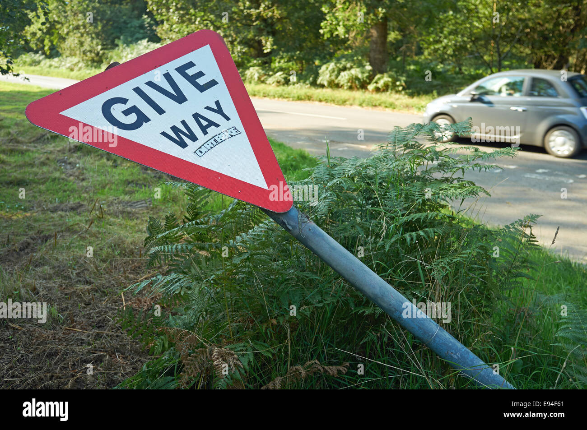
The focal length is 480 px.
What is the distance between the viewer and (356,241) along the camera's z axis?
8.71 ft

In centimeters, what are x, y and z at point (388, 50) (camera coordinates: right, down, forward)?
(505, -880, 2564)

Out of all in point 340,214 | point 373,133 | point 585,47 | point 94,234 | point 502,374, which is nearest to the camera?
point 502,374

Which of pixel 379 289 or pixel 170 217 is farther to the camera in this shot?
pixel 170 217

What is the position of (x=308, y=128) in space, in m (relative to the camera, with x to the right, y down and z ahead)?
(0.40, -2.34, 12.96)

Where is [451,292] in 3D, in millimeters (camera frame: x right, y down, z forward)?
(810, 395, 2457)

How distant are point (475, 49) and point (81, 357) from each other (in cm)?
2155

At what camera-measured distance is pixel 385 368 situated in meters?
2.31

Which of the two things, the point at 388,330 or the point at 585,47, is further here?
the point at 585,47

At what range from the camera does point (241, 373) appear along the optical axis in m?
2.18

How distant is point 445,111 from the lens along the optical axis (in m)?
11.5

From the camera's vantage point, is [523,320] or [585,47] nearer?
[523,320]

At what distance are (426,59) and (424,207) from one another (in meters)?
22.7

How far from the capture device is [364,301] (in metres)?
2.41

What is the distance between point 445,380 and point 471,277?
60 centimetres

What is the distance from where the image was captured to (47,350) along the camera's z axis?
278 centimetres

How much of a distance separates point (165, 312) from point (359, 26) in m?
19.4

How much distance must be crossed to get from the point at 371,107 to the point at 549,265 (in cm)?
1416

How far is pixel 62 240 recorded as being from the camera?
442 centimetres

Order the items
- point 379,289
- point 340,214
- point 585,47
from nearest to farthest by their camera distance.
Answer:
point 379,289 < point 340,214 < point 585,47

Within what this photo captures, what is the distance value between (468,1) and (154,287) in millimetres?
21491

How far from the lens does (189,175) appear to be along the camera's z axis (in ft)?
4.91

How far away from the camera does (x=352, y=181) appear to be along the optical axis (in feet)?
9.79
